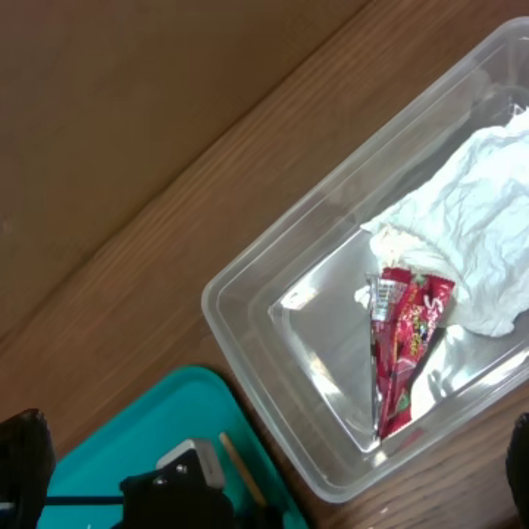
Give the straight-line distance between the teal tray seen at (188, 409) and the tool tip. It measures 412 millimeters.
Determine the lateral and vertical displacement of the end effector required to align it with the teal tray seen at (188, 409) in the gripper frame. The gripper should go 92 millimeters to the left and 263 millimeters down.
